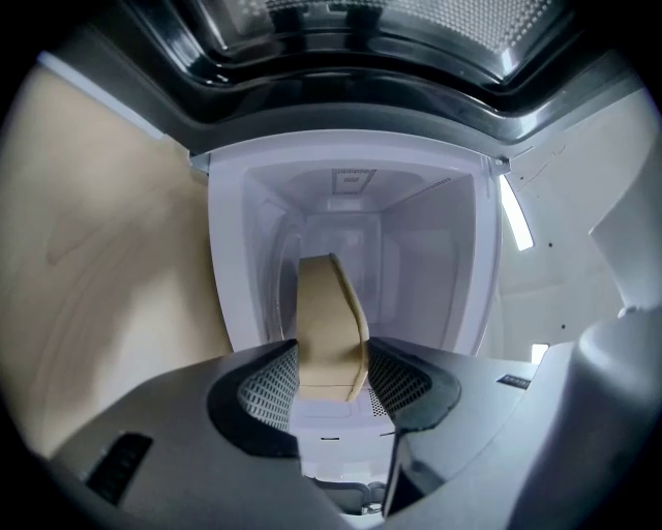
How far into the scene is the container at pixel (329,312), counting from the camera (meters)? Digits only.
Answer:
0.106
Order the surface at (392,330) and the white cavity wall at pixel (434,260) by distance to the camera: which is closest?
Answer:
white cavity wall at pixel (434,260)
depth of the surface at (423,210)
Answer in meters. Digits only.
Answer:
0.167
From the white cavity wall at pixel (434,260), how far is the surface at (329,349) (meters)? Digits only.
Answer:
0.142
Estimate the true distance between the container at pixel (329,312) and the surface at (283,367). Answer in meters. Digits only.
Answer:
0.046
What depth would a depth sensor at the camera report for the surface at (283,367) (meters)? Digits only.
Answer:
0.079
